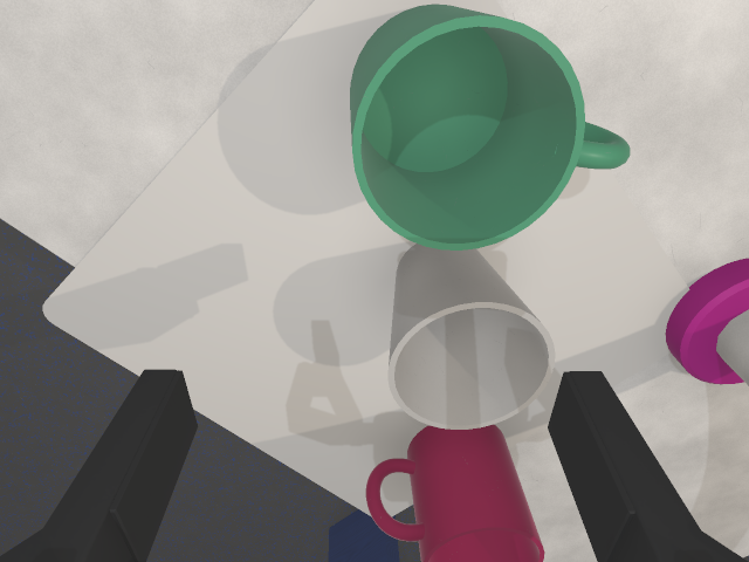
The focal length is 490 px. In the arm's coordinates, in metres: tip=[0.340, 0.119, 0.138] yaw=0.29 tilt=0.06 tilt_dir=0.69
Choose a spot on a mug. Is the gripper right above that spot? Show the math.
Mug: at (467, 127)
Spot straight below the gripper: (358, 185)
Error right in the image ≈ 0.056 m
Error up in the image ≈ 0.032 m
Image right, in the arm's axes = (cos(yaw), sin(yaw)) = (cos(0.29), sin(0.29)) = (0.958, 0.286)
Image up, in the arm's axes = (-sin(yaw), cos(yaw)) = (-0.286, 0.958)
Move = error right × image right + error up × image up = 0.056 × (0.958, 0.286) + 0.032 × (-0.286, 0.958) = (0.044, 0.047) m
Goal = tip + move = (0.340, 0.119) + (0.044, 0.047) = (0.384, 0.166) m
Length of the move = √(0.044² + 0.047²) = 0.064 m
Lined up (within 0.02 m)? 0.064 ≥ 0.02, so no
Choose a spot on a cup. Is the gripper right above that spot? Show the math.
Cup: at (462, 347)
Spot straight below the gripper: (358, 185)
Error right in the image ≈ 0.058 m
Error up in the image ≈ -0.084 m
Image right, in the arm's axes = (cos(yaw), sin(yaw)) = (cos(0.29), sin(0.29)) = (0.958, 0.286)
Image up, in the arm's axes = (-sin(yaw), cos(yaw)) = (-0.286, 0.958)
Move = error right × image right + error up × image up = 0.058 × (0.958, 0.286) + (-0.084) × (-0.286, 0.958) = (0.080, -0.064) m
Goal = tip + move = (0.340, 0.119) + (0.080, -0.064) = (0.420, 0.055) m
Length of the move = √(0.080² + (-0.064)²) = 0.102 m
Lined up (within 0.02 m)? 0.102 ≥ 0.02, so no
